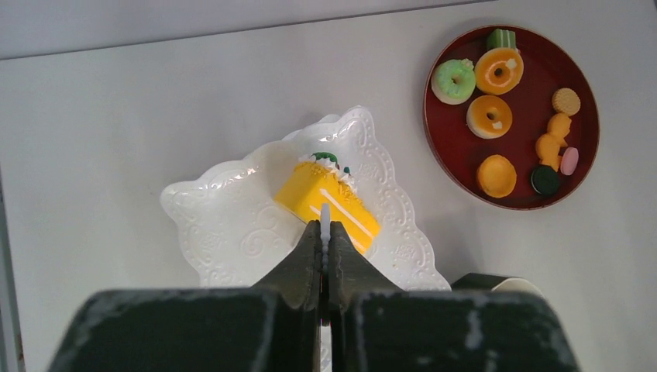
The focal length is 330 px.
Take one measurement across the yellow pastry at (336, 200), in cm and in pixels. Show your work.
Actual size ≈ 6.8 cm
Edges: (293, 170), (379, 230)
Size in the image = √((379 − 293)² + (230 − 170)²) = 105 px
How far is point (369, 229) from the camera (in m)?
0.213
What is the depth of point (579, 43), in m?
0.584
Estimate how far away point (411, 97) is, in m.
0.525
